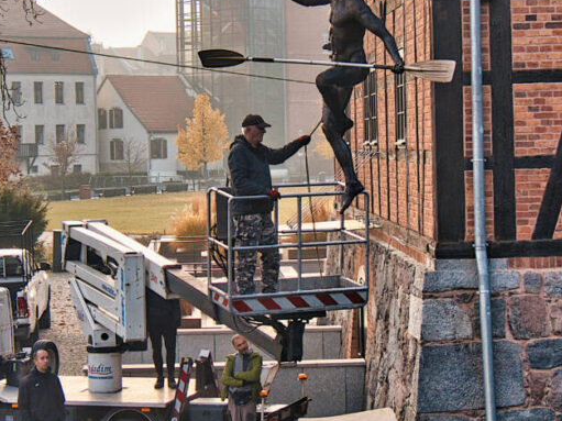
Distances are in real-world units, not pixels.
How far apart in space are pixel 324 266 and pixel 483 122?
9354 mm

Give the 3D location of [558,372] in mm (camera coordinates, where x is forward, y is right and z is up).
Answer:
(10898, 2707, -1579)

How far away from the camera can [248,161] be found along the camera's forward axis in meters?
12.1

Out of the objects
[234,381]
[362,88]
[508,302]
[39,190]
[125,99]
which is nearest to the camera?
[508,302]

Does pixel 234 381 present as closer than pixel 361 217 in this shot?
Yes

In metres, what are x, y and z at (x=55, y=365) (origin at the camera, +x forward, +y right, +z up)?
(14.45, -2.95, -2.03)

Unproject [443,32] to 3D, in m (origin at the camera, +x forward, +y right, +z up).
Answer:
(10.91, 1.60, 1.76)

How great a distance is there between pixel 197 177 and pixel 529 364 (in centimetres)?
6390

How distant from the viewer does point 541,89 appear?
1097cm

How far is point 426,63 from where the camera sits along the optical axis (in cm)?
1100

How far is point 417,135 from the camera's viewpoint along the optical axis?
11.9 meters

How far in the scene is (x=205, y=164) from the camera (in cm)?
6520

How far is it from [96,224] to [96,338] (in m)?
1.73

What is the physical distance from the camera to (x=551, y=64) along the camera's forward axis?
36.0ft

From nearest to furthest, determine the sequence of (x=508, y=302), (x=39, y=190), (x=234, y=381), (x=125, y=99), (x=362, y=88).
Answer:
(x=508, y=302), (x=234, y=381), (x=362, y=88), (x=39, y=190), (x=125, y=99)

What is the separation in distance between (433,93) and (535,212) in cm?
154

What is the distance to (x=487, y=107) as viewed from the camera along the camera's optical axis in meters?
11.0

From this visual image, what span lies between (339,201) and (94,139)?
193 ft

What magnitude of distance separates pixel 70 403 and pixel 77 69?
205 ft

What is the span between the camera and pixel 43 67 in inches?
2876

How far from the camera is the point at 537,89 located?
10962 millimetres

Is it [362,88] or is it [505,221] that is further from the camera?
[362,88]
